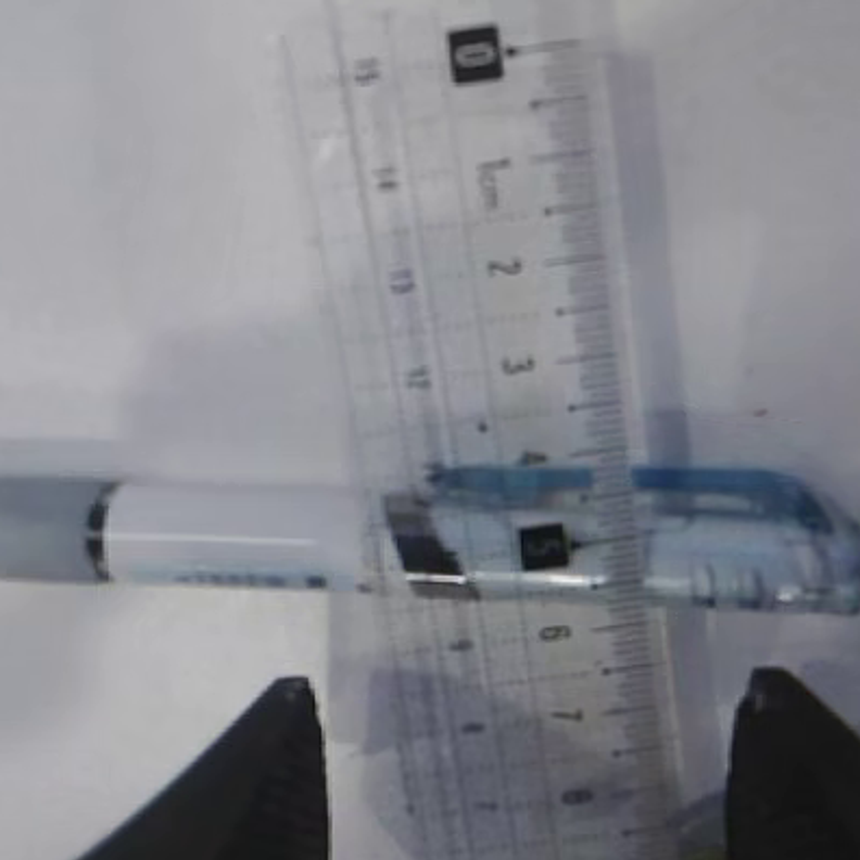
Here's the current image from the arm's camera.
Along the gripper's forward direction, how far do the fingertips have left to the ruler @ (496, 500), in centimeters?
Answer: 0.7 cm more.
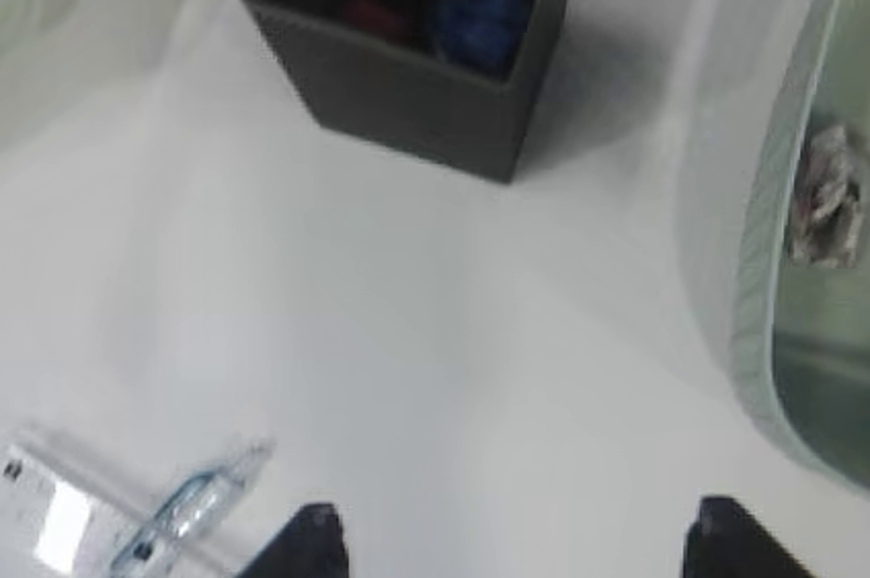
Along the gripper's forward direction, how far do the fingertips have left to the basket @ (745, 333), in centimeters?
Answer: 15.3 cm more.
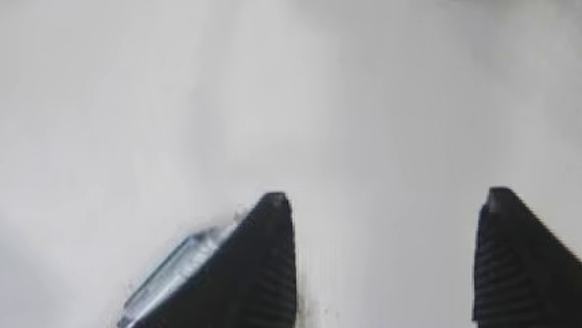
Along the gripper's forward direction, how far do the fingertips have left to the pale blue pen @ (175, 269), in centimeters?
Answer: 10.9 cm more.
